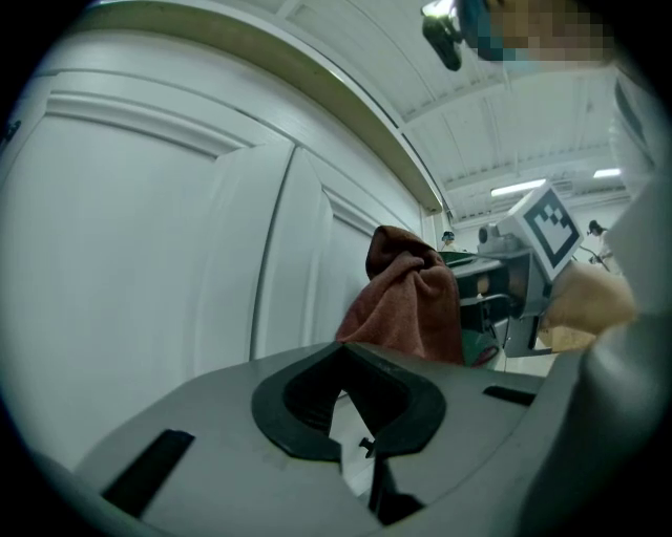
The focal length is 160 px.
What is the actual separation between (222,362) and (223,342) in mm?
12

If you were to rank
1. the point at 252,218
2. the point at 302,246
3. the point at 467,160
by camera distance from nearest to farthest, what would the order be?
the point at 252,218
the point at 302,246
the point at 467,160

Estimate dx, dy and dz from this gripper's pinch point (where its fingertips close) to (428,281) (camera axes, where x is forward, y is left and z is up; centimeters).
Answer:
(2.1, -7.4, 4.0)

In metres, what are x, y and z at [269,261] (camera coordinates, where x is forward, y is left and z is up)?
(0.099, 0.045, 0.004)

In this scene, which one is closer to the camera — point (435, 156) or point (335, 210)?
point (335, 210)

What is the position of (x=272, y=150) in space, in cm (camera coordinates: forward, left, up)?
(10.3, 5.1, 9.2)

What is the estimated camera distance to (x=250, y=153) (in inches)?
3.60

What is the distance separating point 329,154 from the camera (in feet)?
0.481

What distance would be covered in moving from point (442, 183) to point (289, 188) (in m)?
3.628

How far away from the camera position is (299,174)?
4.66 inches

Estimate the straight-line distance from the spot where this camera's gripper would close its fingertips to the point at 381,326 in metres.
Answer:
0.027

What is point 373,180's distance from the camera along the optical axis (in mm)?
200

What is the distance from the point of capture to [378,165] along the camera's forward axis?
8.63 inches

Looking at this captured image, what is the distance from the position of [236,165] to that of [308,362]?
132mm

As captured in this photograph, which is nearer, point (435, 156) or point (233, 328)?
point (233, 328)

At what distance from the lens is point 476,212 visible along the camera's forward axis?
3.063m

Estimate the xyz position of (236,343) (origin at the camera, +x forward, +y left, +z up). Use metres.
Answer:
(0.078, 0.059, -0.045)

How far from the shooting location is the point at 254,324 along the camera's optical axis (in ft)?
0.290

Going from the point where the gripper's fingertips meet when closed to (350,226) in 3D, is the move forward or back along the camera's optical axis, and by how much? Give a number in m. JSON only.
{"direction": "forward", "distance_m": 0.051}

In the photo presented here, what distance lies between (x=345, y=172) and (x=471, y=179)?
3558 millimetres

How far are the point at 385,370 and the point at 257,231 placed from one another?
109 millimetres

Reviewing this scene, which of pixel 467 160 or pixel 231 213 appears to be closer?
pixel 231 213

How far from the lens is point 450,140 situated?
1.679 metres

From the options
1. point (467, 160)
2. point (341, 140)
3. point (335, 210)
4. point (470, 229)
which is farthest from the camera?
point (470, 229)

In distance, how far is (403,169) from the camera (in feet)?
0.802

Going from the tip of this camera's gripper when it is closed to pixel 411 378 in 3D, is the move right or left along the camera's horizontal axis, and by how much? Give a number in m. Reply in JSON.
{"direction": "right", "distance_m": 0.024}

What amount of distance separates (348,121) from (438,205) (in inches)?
11.22
